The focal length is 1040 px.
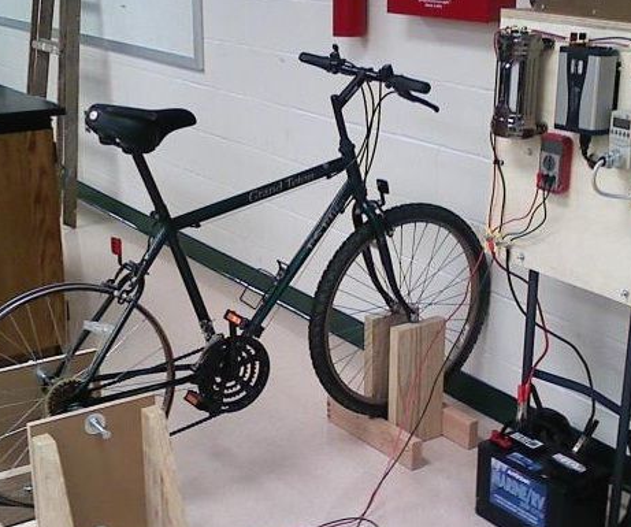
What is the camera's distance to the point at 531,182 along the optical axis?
2.51 m

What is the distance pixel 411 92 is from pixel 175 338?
1.49 metres

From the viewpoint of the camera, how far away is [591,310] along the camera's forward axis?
2865mm

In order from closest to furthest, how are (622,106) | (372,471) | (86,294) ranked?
(622,106) < (372,471) < (86,294)

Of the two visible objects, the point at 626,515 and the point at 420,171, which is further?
the point at 420,171

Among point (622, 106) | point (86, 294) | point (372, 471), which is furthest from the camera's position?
point (86, 294)

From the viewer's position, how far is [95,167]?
567 centimetres

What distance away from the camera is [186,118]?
2.75 metres

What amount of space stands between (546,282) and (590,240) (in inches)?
24.8

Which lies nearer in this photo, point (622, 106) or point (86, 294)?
point (622, 106)

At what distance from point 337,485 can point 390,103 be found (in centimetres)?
129

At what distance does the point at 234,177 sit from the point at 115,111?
70.1 inches

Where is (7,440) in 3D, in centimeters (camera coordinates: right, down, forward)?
(-81, 46, 272)

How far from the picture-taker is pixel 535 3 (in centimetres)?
247

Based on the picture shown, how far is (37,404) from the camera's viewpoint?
2.70m

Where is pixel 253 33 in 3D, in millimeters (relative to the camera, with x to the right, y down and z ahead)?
(-240, -896, 4076)

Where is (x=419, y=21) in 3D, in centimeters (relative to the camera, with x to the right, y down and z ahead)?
(32, -76, 327)

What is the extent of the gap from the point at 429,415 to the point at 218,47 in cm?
194

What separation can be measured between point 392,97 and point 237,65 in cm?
101

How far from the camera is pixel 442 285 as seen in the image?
11.1 feet

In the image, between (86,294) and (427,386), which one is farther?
(86,294)

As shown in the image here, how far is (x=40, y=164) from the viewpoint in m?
3.46

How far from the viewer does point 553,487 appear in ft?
8.06
